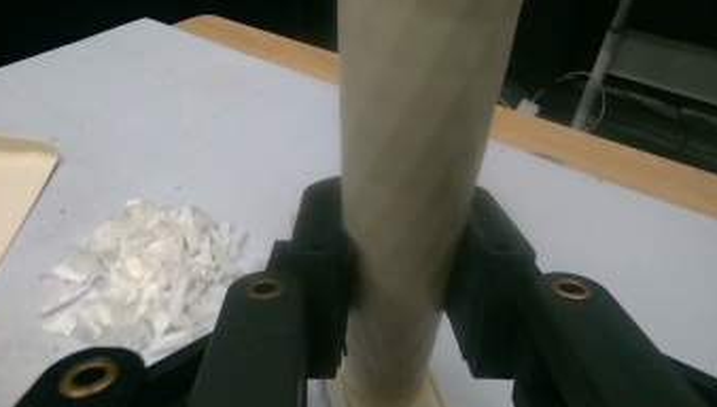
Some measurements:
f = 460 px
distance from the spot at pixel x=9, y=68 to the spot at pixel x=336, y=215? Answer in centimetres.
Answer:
Around 58.0 centimetres.
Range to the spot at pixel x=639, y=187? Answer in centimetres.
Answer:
Around 39.0 centimetres.
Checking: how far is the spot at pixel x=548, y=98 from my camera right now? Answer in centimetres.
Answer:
Around 170.5 centimetres.
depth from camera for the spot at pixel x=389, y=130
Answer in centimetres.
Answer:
Around 6.7 centimetres.
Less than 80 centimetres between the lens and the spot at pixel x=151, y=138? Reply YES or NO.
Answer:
YES.
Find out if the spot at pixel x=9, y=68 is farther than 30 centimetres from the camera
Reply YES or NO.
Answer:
YES.
